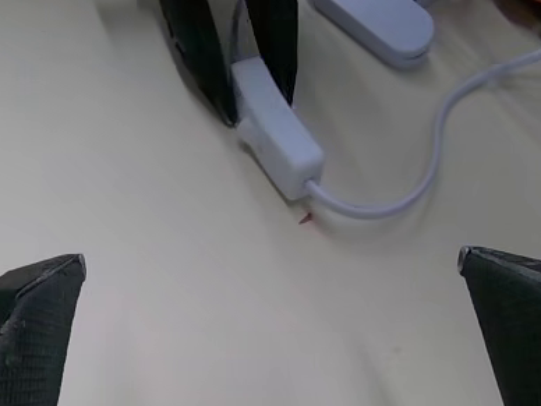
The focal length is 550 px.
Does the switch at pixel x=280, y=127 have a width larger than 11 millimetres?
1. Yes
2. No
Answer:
1. Yes
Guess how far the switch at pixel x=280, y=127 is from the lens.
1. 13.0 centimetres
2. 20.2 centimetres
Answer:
2. 20.2 centimetres
